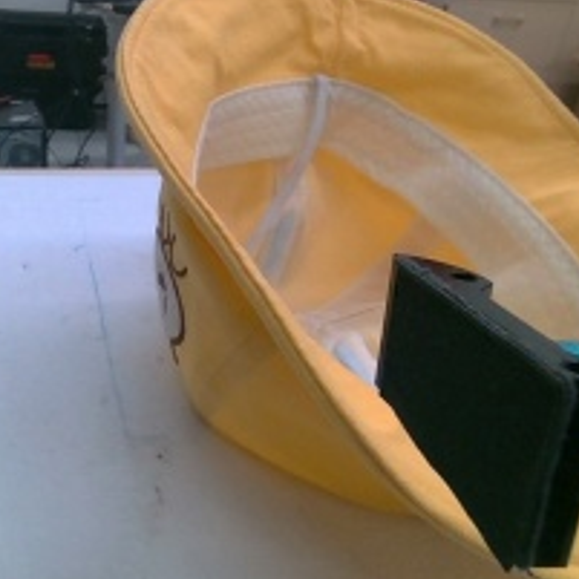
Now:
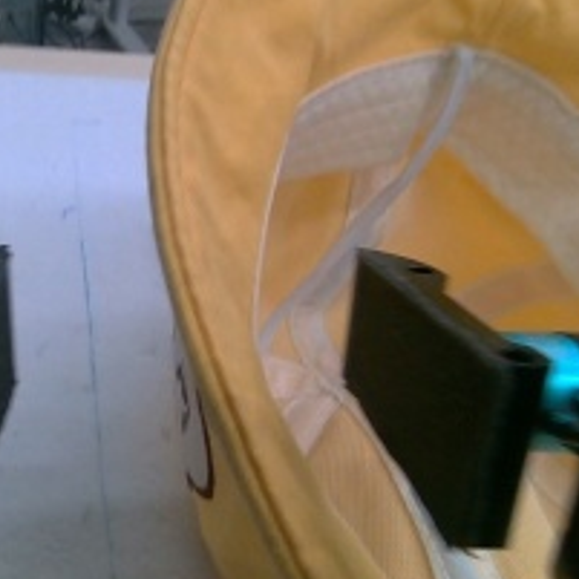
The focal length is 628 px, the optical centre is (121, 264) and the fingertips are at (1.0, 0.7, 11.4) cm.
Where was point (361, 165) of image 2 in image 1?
[272, 156]
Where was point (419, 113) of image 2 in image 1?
[302, 119]
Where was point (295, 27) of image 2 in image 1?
[200, 47]
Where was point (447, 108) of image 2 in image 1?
[320, 115]
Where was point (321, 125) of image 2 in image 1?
[234, 121]
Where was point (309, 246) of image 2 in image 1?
[250, 223]
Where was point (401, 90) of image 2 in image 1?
[285, 102]
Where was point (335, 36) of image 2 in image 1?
[229, 60]
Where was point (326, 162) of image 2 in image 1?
[246, 151]
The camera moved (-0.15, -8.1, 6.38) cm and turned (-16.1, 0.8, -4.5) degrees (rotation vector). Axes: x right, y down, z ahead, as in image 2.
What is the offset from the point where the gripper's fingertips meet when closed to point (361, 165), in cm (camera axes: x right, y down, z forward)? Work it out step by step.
In image 1: (272, 156)
Lens distortion: small
With the camera's turn undone = (272, 156) rotated by (16.1, -0.8, 4.5) degrees = (292, -26)
Parallax in y = -26 - 165 = -191 px
Pixels from centre = -26 - 264 = -290 px
Depth = (focal length · move down - pixels from centre · move ahead) / parallax = (628 · (-8.1) - (-290) · 6.38) / (-191) = (-5086.8 - (-1850.2)) / (-191) = -3236.6 / (-191) = 16.9 cm
Right of the camera = (x - centre x) · depth / focal length = (361 - 121) · 16.9 / 628 = 6.5 cm
Down from the camera = (y - centre y) · depth / focal length = (165 - 264) · 16.9 / 628 = -2.7 cm
From the fingertips = (right, down, depth) - fingertips = (6.5, -2.7, 16.9) - (1.0, 0.7, 11.4) = (5.5, -3.4, 5.5) cm
Is that point where the fingertips would close? no
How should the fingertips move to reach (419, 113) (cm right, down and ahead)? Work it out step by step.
In image 1: (302, 119)
Lens distortion: small
With the camera's turn undone = (302, 119) rotated by (16.1, -0.8, 4.5) degrees = (331, -67)
Parallax in y = -67 - 113 = -180 px
Pixels from centre = -67 - 264 = -331 px
Depth = (focal length · move down - pixels from centre · move ahead) / parallax = (628 · (-8.1) - (-331) · 6.38) / (-180) = (-5086.8 - (-2111.78)) / (-180) = -2975.02 / (-180) = 16.5 cm
Right of the camera = (x - centre x) · depth / focal length = (419 - 121) · 16.5 / 628 = 7.8 cm
Down from the camera = (y - centre y) · depth / focal length = (113 - 264) · 16.5 / 628 = -4.0 cm
From the fingertips = (right, down, depth) - fingertips = (7.8, -4.0, 16.5) - (1.0, 0.7, 11.4) = (6.8, -4.7, 5.1) cm
Is that point where the fingertips would close? no
